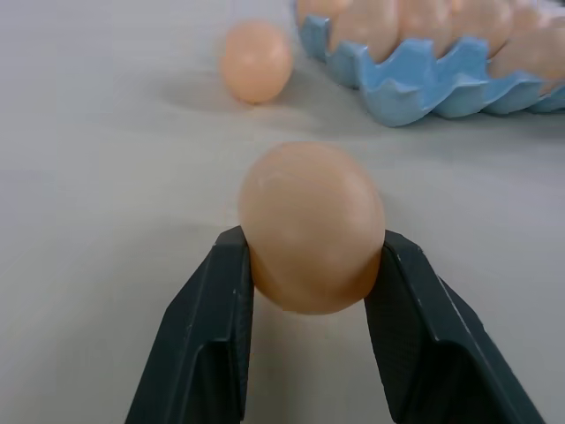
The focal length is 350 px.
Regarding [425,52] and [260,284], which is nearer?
[260,284]

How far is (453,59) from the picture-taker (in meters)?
0.22

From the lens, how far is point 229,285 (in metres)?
0.07

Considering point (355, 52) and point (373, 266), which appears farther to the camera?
point (355, 52)

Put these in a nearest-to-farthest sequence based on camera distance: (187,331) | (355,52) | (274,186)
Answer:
(187,331), (274,186), (355,52)

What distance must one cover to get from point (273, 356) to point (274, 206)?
0.04 metres

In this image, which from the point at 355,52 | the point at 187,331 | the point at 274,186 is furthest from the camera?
the point at 355,52

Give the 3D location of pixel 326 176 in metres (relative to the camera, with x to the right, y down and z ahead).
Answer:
(0.011, -0.009, 0.083)

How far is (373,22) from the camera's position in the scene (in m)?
0.20

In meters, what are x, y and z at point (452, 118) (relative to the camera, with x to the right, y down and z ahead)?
(0.111, -0.061, 0.223)

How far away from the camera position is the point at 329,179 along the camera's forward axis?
0.08 metres

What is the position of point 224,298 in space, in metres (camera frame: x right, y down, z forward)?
(-0.011, 0.016, 0.067)

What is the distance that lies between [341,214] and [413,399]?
40mm

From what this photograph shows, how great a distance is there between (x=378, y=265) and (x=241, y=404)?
43mm

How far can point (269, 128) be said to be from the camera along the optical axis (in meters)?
0.18

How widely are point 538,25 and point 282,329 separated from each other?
12.08 inches

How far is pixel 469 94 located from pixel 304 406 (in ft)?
0.60

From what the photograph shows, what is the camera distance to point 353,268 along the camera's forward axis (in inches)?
3.08

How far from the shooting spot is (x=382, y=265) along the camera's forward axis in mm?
81

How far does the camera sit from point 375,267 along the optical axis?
3.22 inches

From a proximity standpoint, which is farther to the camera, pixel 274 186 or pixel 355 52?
pixel 355 52

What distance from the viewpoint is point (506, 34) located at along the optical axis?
244 millimetres

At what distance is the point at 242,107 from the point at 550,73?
18.7 centimetres
